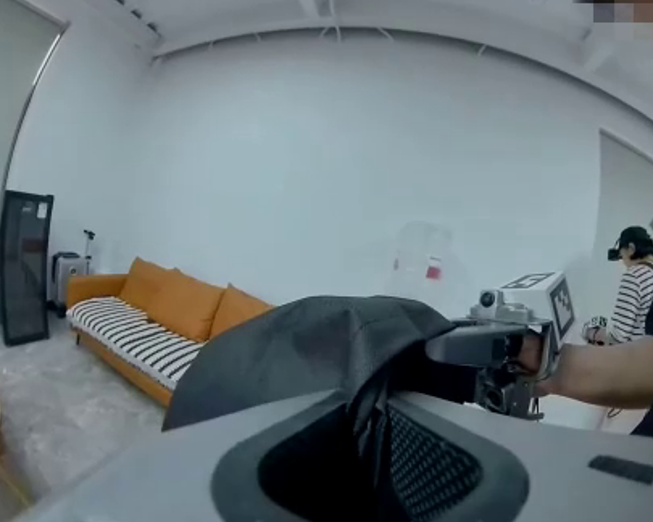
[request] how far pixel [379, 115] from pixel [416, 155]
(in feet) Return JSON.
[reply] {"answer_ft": 1.2}
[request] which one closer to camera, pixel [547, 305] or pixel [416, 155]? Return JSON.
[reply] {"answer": "pixel [547, 305]"}
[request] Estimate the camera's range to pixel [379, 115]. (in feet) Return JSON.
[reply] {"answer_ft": 4.6}
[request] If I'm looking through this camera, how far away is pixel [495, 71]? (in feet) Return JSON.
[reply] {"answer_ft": 3.9}
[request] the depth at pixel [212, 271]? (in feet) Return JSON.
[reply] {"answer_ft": 5.6}
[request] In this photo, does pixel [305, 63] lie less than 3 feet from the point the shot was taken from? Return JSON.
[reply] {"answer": false}
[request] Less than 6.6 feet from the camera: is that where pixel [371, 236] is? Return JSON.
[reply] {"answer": true}
